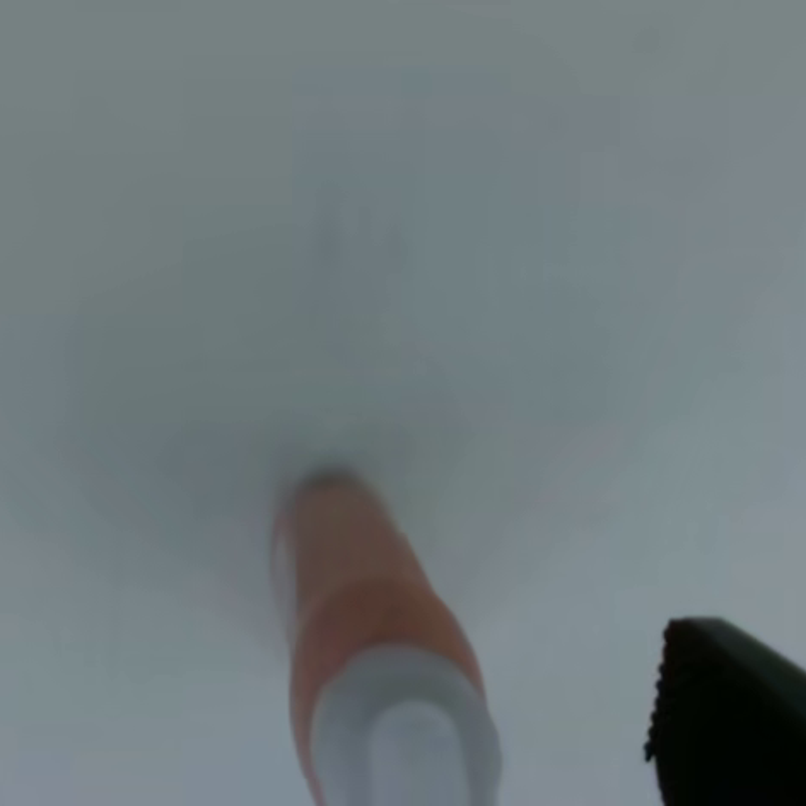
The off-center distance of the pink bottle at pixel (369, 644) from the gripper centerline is 0.7 centimeters right.
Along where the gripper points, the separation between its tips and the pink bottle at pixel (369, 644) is 2.6 centimeters.
